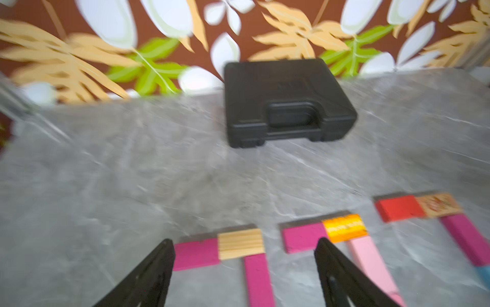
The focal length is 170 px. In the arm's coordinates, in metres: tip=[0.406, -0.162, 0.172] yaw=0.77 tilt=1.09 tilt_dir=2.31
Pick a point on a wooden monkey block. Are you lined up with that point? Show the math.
Wooden monkey block: at (242, 243)
Where the gripper would land if it went straight down: (237, 269)
Gap right in the picture ≈ 0.007 m
Gap up in the picture ≈ 0.027 m
Picture right, in the arm's axes = (cos(yaw), sin(yaw)) = (cos(0.77), sin(0.77)) = (0.718, 0.696)
Picture up, in the arm's axes = (-sin(yaw), cos(yaw)) = (-0.696, 0.718)
Move = gap right × picture right + gap up × picture up = 0.007 × (0.718, 0.696) + 0.027 × (-0.696, 0.718) = (-0.014, 0.024) m
New position = tip + move = (0.406, -0.162) + (-0.014, 0.024) = (0.392, -0.138) m
Length of the move = √((-0.014)² + 0.024²) = 0.028 m
Lined up (within 0.02 m)? 0.028 ≥ 0.02, so no
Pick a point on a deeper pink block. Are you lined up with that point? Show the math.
Deeper pink block: at (194, 254)
Where the gripper would land if it went straight down: (237, 269)
Gap right in the picture ≈ -0.055 m
Gap up in the picture ≈ 0.015 m
Picture right, in the arm's axes = (cos(yaw), sin(yaw)) = (cos(0.77), sin(0.77)) = (0.718, 0.696)
Picture up, in the arm's axes = (-sin(yaw), cos(yaw)) = (-0.696, 0.718)
Move = gap right × picture right + gap up × picture up = -0.055 × (0.718, 0.696) + 0.015 × (-0.696, 0.718) = (-0.050, -0.028) m
New position = tip + move = (0.406, -0.162) + (-0.050, -0.028) = (0.356, -0.190) m
Length of the move = √((-0.050)² + (-0.028)²) = 0.057 m
Lined up (within 0.02 m)? 0.057 ≥ 0.02, so no
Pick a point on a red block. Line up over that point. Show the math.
Red block: at (402, 208)
Where the gripper would land if it went straight down: (237, 269)
Gap right in the picture ≈ 0.249 m
Gap up in the picture ≈ 0.073 m
Picture right, in the arm's axes = (cos(yaw), sin(yaw)) = (cos(0.77), sin(0.77)) = (0.718, 0.696)
Picture up, in the arm's axes = (-sin(yaw), cos(yaw)) = (-0.696, 0.718)
Move = gap right × picture right + gap up × picture up = 0.249 × (0.718, 0.696) + 0.073 × (-0.696, 0.718) = (0.128, 0.226) m
New position = tip + move = (0.406, -0.162) + (0.128, 0.226) = (0.534, 0.064) m
Length of the move = √(0.128² + 0.226²) = 0.260 m
Lined up already (within 0.02 m)? 0.260 ≥ 0.02, so no
